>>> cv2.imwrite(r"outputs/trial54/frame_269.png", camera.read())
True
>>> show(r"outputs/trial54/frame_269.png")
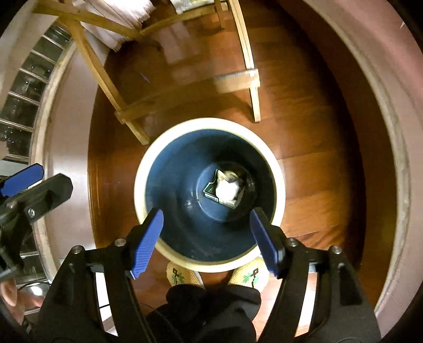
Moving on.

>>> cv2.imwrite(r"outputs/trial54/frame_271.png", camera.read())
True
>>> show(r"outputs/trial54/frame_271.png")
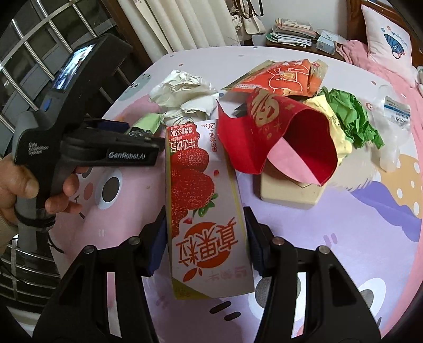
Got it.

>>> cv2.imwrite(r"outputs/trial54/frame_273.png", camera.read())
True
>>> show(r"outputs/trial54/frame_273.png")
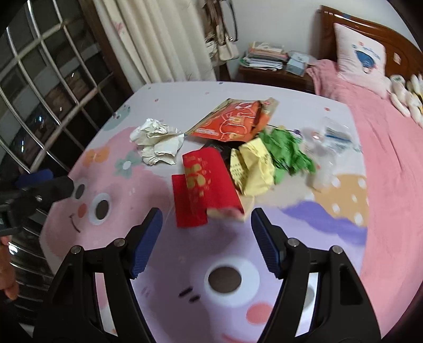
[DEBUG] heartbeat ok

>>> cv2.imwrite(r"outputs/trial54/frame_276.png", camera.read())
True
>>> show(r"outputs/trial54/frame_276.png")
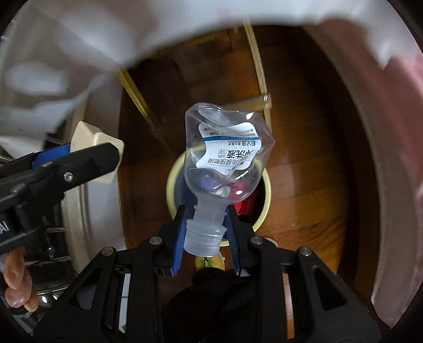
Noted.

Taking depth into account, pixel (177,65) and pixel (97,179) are 0.892 m apart.
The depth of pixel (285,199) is 0.528 m.
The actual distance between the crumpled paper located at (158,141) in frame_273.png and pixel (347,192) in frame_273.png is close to 0.326 m.
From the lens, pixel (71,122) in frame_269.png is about 0.452 m away.
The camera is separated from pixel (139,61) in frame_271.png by 0.631 m.
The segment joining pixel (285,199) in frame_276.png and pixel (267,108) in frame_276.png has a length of 0.319 m.
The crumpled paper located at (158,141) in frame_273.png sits 0.277 m from the camera.
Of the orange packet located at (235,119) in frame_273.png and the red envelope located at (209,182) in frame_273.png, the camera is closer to the red envelope.
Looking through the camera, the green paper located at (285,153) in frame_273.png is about 0.202 m away.
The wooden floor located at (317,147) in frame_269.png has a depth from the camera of 0.403 m.
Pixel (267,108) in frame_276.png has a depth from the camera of 0.461 m.
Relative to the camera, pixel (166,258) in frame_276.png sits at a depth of 0.068 m.
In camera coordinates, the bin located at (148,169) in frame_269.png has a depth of 0.256 m.
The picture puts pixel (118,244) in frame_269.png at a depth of 0.073 m.
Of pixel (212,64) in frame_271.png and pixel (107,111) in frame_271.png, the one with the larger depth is pixel (107,111) in frame_271.png.
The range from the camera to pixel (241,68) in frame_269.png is 0.502 m.
